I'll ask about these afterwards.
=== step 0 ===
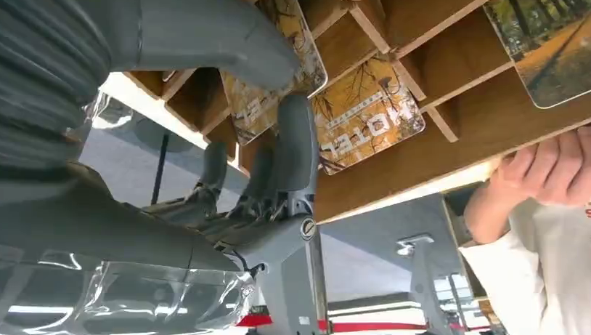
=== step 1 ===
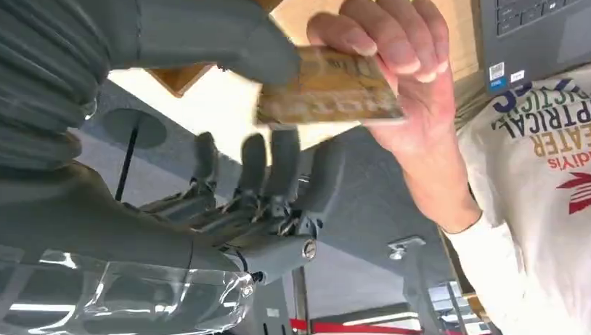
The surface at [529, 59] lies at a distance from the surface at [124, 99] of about 55.5 in.
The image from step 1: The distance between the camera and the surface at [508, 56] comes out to 14.3 in.
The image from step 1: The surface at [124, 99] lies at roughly 52.6 in from the camera.
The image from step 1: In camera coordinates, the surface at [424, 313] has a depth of 112.3 in.
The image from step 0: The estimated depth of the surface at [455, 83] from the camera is 4.8 in.
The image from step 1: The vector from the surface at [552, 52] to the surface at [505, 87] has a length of 2.3 in.
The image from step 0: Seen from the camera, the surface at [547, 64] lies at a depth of 4.1 in.
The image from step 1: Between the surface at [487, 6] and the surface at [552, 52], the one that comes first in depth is the surface at [487, 6].
